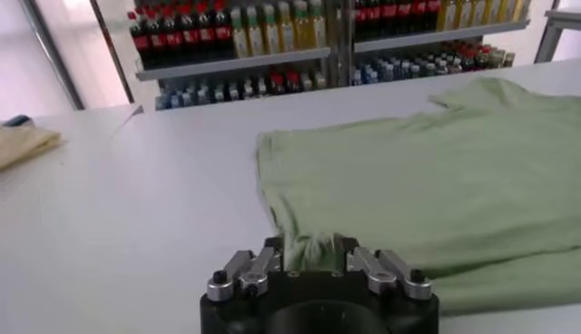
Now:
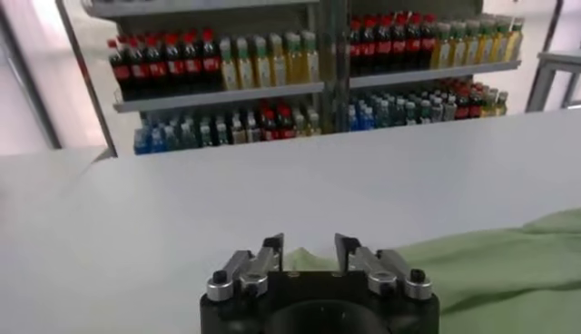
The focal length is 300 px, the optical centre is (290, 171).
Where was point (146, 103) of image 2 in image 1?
[165, 71]
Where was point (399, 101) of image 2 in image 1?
[404, 64]
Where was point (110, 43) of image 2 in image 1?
[130, 14]
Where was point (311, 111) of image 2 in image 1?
[319, 76]
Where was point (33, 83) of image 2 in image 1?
[59, 56]
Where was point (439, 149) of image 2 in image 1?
[418, 99]
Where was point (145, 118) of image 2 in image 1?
[164, 87]
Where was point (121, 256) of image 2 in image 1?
[163, 175]
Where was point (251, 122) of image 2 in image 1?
[262, 88]
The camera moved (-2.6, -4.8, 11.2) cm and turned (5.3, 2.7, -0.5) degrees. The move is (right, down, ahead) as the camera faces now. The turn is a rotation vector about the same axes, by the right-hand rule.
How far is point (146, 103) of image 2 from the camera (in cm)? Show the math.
Match in image 1: (165, 71)
Lens distortion: small
Corrected for the turn = (165, 71) rotated by (-5.3, -2.7, 0.5) degrees = (152, 98)
Disparity in x = 152 − 146 = 6 px, too small to triangulate
Depth by eye ≈ 124.0 cm
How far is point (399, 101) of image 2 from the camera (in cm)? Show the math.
Match in image 1: (404, 64)
Lens distortion: small
Corrected for the turn = (404, 64) rotated by (-5.3, -2.7, 0.5) degrees = (386, 97)
Disparity in x = 386 − 399 = -13 px
Pixels from centre = 386 − 290 = 96 px
Depth = (focal length × move right − pixels from centre × move ahead) ÷ disparity = (300 × (-2.6) − 96 × 11.2) ÷ (-13) = (-780 − 1075.2) ÷ (-13) = -1855.2 ÷ (-13) = 142.7 cm
